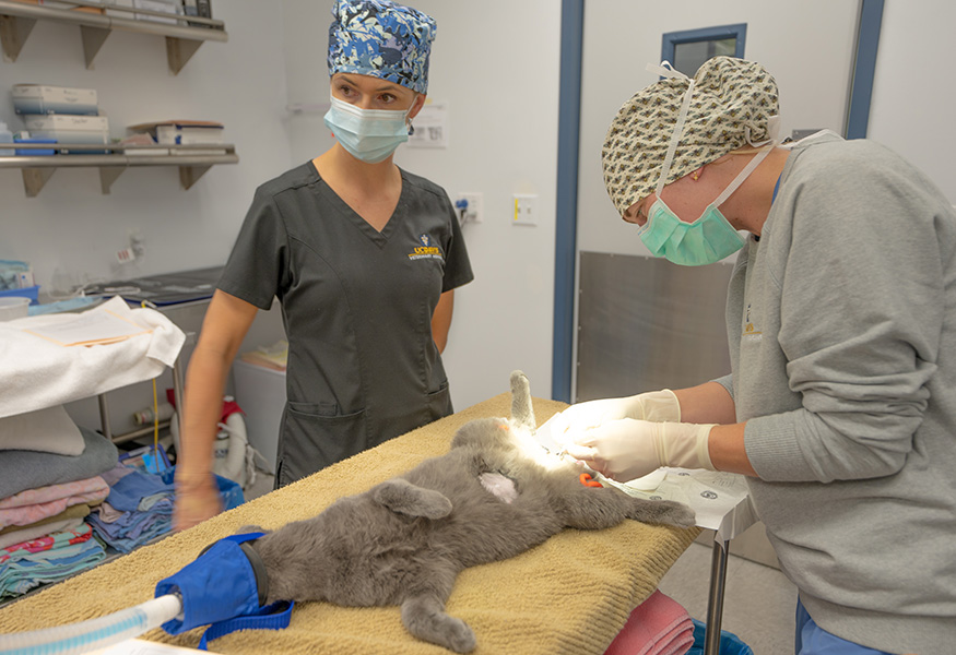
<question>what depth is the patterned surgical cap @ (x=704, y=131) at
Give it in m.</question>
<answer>1.098</answer>
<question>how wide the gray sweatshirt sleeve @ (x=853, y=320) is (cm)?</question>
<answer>16.9</answer>
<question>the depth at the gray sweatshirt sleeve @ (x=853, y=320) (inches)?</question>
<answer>37.1</answer>
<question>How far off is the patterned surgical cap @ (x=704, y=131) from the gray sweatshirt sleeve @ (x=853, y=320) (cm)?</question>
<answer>30.3</answer>
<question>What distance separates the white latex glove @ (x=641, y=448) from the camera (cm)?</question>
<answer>117.8</answer>
